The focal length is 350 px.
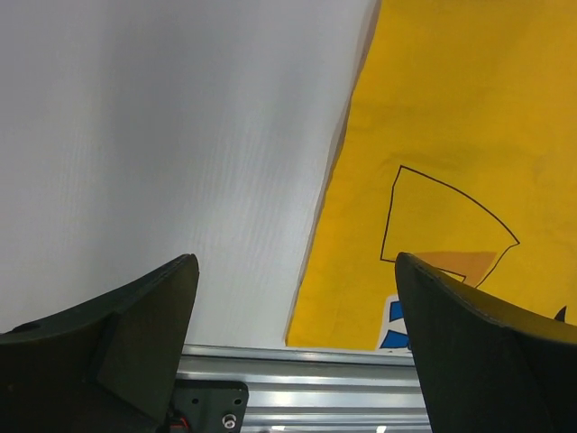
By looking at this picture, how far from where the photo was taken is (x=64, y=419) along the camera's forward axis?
0.069 m

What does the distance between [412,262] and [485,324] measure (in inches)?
2.00

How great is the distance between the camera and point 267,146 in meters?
0.277

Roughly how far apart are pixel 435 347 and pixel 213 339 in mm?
255

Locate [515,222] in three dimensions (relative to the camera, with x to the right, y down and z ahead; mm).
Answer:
(225, 5, 353)

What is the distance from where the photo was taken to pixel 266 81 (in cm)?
26.2

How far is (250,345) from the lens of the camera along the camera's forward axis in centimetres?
33.2

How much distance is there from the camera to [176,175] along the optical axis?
0.268 meters

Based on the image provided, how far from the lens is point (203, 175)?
0.273 m

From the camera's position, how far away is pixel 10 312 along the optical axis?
27.3 centimetres

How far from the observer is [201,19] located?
0.240m

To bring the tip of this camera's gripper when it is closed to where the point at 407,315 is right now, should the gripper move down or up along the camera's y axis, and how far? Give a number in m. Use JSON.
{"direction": "down", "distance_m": 0.018}

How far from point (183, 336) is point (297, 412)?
0.967ft

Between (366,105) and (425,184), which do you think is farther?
(425,184)

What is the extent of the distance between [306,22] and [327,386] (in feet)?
1.122

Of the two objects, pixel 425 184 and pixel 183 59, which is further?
pixel 425 184

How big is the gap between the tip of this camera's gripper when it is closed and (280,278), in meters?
0.171

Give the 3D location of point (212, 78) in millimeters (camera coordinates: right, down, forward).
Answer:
(-58, -100, 253)

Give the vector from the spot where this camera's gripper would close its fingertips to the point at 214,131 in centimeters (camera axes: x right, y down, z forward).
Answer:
(-6.0, -8.4, 11.5)

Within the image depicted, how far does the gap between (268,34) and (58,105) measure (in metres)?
0.153

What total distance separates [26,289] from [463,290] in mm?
309

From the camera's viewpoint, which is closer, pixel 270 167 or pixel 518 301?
pixel 270 167

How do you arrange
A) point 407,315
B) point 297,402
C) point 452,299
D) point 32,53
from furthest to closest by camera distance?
point 297,402 → point 32,53 → point 407,315 → point 452,299

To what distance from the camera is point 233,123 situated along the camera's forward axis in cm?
26.6

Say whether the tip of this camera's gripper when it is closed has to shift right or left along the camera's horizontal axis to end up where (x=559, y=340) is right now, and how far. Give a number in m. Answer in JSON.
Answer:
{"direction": "right", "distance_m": 0.045}

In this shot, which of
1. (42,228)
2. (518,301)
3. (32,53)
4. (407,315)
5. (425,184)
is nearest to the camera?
(407,315)

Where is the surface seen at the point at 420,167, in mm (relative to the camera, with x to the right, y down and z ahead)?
(113, -44, 311)
